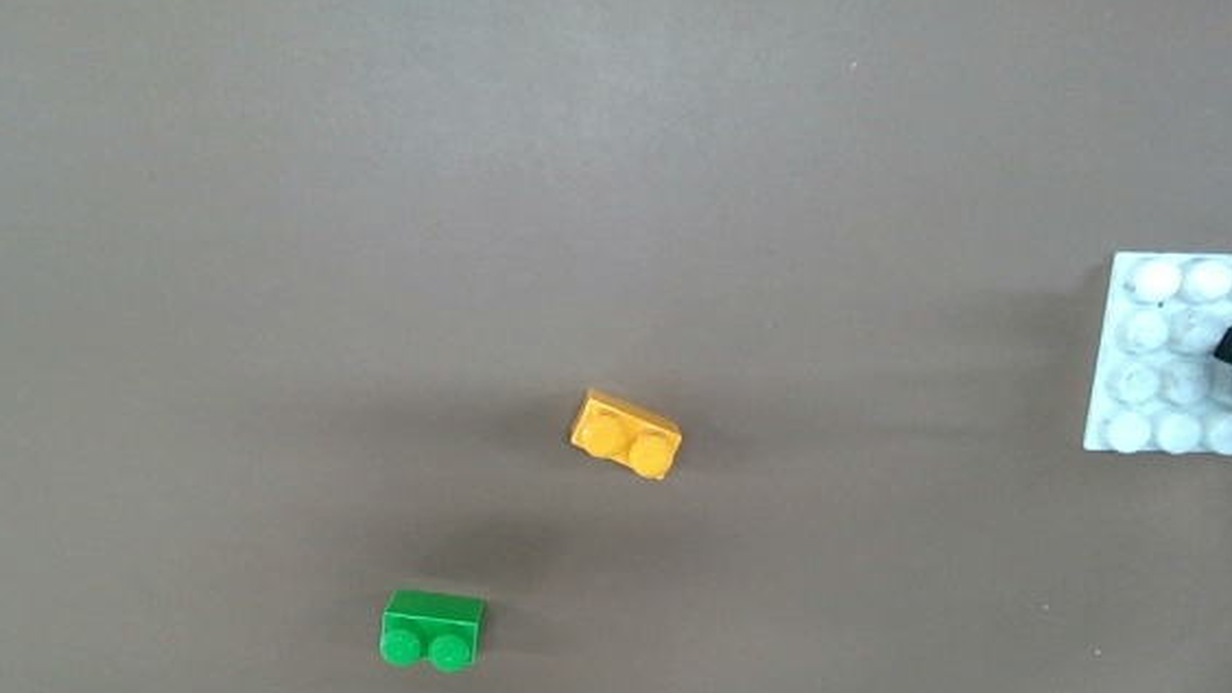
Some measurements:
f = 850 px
**Would cropping away the left half of this picture keep the green brick near (x=427, y=624) in view?**
No.

**If I'm facing the camera, should I look to my right or left of the green brick near (x=427, y=624) to find the yellow block near (x=621, y=431)?**
Left.

